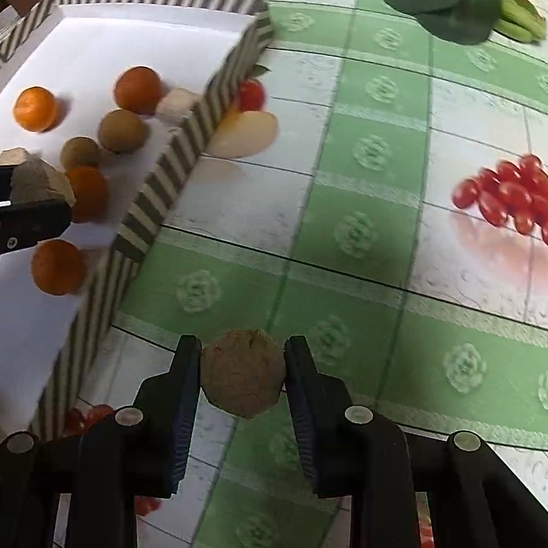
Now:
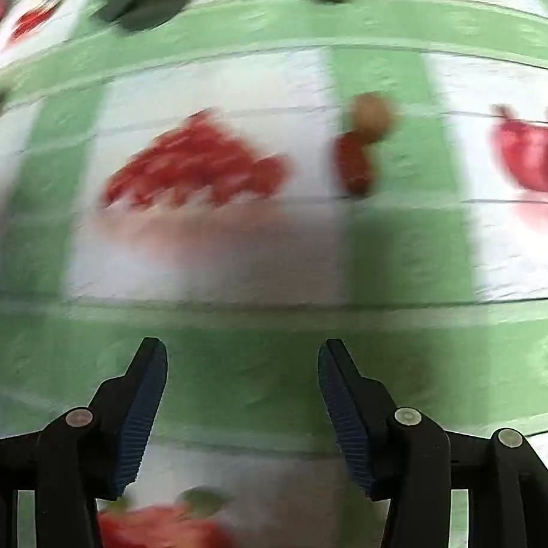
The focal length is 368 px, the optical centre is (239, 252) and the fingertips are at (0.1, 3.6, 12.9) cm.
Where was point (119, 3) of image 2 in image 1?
[432, 2]
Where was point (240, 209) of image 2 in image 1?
out of view
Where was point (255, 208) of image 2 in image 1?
out of view
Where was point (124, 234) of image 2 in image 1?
[475, 244]
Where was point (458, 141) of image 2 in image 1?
out of view
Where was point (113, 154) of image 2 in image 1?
[453, 158]
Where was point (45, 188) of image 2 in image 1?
[373, 160]
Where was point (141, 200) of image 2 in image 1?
[493, 216]
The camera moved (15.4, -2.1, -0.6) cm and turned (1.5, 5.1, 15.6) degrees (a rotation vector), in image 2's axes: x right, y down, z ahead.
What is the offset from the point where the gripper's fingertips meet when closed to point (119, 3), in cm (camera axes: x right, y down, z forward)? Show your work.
Same point in image 1: (432, 2)
Lens distortion: too large to triangulate
Estimated depth ≈ 21.5 cm
Right of the camera ≈ -8.9 cm
Down from the camera ≈ -18.3 cm
From the fingertips = (right, down, depth) − fingertips = (-8.9, -18.3, 21.5) − (0.1, 3.6, 12.9) = (-9.0, -21.9, 8.6) cm
Would the fingertips close on that exact spot? no
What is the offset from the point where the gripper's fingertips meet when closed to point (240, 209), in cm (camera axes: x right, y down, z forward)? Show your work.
Same point in image 1: out of view, so can't triangulate
Estimated depth ≈ 16.2 cm
Right of the camera = (x − centre x) × depth / focal length = (240 − 239) × 16.2 / 368 = 0.0 cm
Down from the camera = (y − centre y) × depth / focal length = (209 − 252) × 16.2 / 368 = -1.9 cm
From the fingertips = (right, down, depth) − fingertips = (0.0, -1.9, 16.2) − (0.1, 3.6, 12.9) = (-0.1, -5.5, 3.3) cm
Would the fingertips close on that exact spot? no
